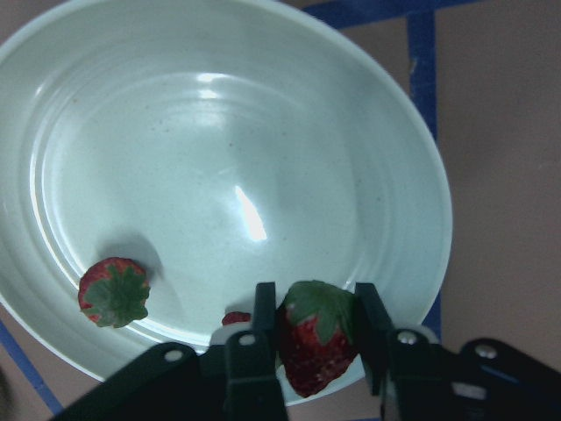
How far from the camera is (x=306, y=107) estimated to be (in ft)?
0.506

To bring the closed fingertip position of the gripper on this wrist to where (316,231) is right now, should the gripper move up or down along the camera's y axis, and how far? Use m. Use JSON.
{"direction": "up", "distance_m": 0.029}

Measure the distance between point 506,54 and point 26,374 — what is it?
0.307 meters

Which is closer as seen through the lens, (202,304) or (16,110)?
(16,110)

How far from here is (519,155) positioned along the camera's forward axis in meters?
0.171

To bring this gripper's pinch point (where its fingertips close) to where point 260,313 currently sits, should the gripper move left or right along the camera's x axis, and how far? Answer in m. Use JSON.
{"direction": "left", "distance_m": 0.020}

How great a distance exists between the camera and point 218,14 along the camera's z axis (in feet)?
0.437

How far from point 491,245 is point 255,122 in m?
0.124

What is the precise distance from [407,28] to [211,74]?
0.240 feet

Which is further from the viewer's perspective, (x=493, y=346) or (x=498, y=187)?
(x=498, y=187)

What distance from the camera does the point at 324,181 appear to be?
0.172 meters

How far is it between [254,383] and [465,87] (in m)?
0.134

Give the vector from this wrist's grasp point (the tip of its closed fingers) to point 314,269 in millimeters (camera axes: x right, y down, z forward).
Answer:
(1, -10, 36)

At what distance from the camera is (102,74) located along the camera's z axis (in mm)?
151

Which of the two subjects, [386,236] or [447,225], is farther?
[386,236]

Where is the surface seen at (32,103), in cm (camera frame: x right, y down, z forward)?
(-9.6, -3.9, 15.3)

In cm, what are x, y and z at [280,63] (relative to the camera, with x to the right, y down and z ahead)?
(-0.2, -5.1, 14.4)

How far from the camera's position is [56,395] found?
0.857 feet

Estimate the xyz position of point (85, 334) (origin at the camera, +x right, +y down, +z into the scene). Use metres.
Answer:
(-0.103, 0.064, 0.209)

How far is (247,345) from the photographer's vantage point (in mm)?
109

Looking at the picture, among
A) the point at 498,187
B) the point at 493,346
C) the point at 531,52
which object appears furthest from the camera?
the point at 498,187

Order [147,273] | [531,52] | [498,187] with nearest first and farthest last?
[531,52], [498,187], [147,273]

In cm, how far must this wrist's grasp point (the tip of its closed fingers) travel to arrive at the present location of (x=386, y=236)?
4.6

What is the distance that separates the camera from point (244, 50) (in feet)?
0.469

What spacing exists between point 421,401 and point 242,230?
120 millimetres

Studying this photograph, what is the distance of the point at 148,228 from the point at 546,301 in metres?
0.201

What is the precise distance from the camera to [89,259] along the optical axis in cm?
19.6
